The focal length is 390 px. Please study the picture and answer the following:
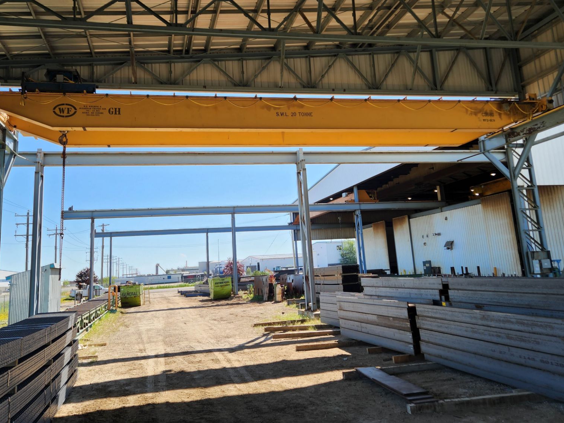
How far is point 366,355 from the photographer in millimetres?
7585

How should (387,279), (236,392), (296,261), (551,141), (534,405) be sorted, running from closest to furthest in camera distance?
(534,405)
(236,392)
(387,279)
(551,141)
(296,261)

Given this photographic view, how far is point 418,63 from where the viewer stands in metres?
10.8

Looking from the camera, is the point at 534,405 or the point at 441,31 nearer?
the point at 534,405

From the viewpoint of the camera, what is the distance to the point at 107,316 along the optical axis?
1664 centimetres

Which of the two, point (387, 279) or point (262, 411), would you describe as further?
point (387, 279)

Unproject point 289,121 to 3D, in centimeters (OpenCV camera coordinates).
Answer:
(16, -214, 936)

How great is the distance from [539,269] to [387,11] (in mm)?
8530

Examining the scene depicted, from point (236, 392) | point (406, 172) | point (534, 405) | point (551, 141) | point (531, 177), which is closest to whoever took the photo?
point (534, 405)

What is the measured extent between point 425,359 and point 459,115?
20.5 ft

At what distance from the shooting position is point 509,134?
11412mm

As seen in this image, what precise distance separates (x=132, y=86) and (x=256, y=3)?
3556 millimetres

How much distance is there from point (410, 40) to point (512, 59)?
244 inches

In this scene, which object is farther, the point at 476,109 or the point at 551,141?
the point at 551,141

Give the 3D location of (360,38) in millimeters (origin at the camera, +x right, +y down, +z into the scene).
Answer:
(1432, -3167, 7234)

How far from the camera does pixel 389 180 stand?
77.5ft

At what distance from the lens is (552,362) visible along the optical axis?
469 centimetres

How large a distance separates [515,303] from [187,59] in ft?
28.5

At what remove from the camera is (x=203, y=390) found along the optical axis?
19.5 ft

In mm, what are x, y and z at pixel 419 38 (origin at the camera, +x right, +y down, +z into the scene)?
(2591, -3267, 7504)

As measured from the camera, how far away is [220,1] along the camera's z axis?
26.2 ft

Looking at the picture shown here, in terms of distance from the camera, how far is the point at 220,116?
901cm

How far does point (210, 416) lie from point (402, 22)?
1000cm
